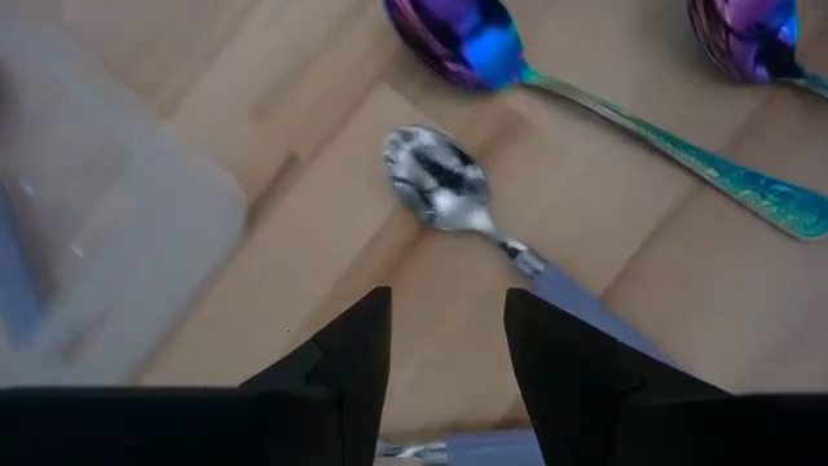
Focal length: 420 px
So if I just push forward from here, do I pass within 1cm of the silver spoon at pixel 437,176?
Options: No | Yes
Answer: No
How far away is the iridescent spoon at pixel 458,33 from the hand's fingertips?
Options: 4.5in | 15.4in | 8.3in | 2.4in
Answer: 4.5in
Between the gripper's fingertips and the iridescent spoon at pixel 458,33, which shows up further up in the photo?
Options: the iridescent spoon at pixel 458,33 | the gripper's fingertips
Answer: the iridescent spoon at pixel 458,33
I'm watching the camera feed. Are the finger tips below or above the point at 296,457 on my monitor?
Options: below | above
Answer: above
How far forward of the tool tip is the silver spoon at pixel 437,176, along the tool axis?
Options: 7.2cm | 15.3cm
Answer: 7.2cm
